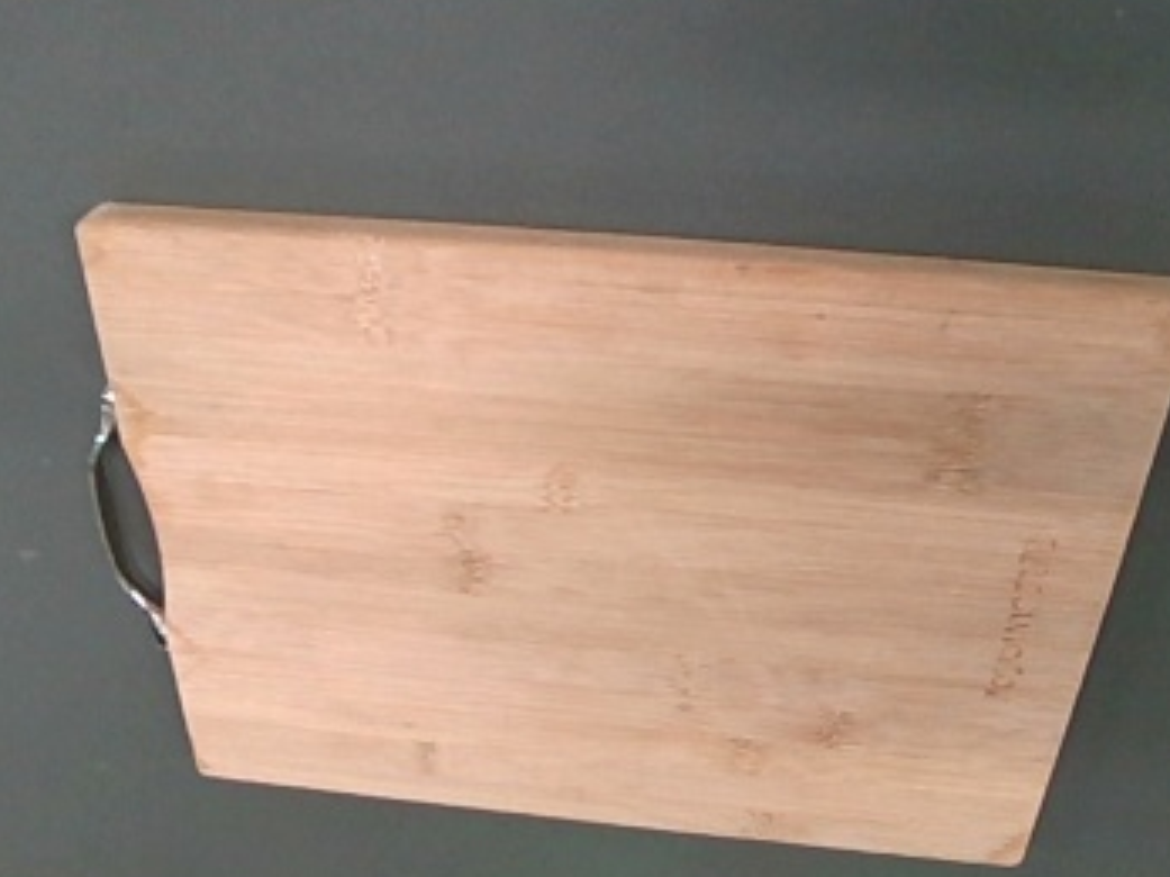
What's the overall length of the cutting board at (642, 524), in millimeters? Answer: I'd say 351 mm.
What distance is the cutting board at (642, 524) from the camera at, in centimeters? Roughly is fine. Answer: Looks like 43 cm.
